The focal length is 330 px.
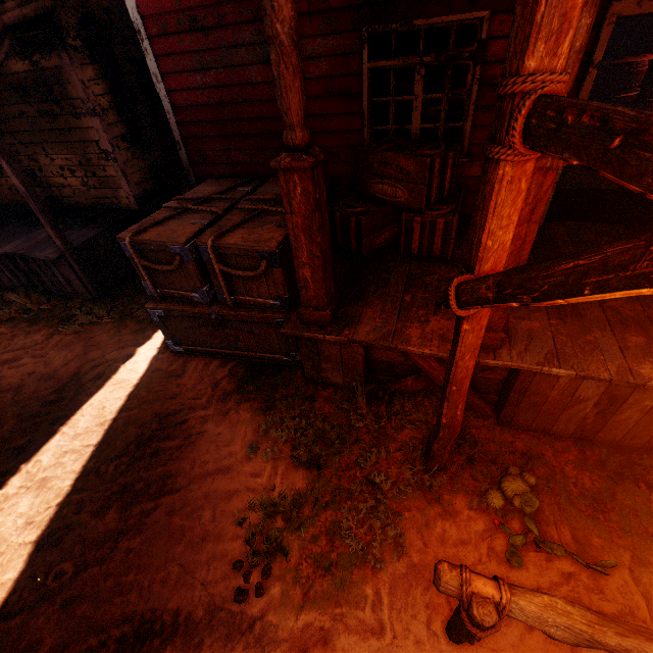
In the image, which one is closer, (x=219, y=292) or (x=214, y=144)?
(x=219, y=292)

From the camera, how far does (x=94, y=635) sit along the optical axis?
2.55 m

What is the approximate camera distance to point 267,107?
4875 millimetres

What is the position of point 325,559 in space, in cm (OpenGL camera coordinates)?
(0, -197, -277)

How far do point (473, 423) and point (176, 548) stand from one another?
3187 millimetres

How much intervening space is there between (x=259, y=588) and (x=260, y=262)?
2.96 metres

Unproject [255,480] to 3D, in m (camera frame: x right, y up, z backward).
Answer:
(-0.72, -1.57, -3.34)

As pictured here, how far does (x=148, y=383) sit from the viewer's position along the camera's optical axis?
450cm

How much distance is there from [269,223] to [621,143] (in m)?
3.22

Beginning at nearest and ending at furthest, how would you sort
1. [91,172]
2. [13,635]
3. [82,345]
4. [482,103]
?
1. [13,635]
2. [482,103]
3. [82,345]
4. [91,172]

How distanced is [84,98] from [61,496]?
616 centimetres

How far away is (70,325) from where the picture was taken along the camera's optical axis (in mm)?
5504

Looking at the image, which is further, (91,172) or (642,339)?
(91,172)

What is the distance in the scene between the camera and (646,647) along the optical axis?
5.32ft

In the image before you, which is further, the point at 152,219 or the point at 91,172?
the point at 91,172

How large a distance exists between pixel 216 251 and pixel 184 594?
3.16 metres

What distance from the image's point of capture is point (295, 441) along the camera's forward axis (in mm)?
3613

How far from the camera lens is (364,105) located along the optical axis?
175 inches

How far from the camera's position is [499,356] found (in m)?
2.96

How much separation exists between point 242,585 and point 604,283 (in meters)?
3.23

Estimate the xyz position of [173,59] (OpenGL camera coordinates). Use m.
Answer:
(-2.26, 3.96, -4.84)

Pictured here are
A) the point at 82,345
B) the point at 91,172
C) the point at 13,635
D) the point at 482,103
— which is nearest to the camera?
the point at 13,635

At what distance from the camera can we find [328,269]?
10.6ft
